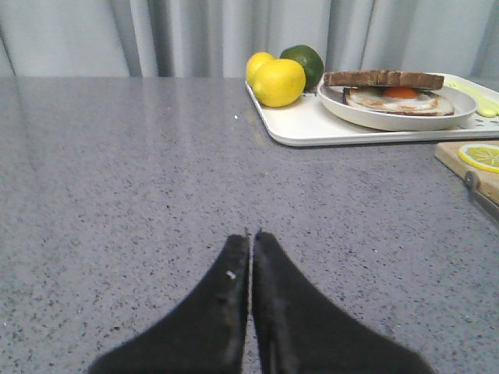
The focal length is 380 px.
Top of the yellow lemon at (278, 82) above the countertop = 59 millimetres
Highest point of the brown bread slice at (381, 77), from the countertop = 65 millimetres
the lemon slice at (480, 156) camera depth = 369 millimetres
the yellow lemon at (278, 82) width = 72 millimetres
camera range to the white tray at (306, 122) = 494 millimetres
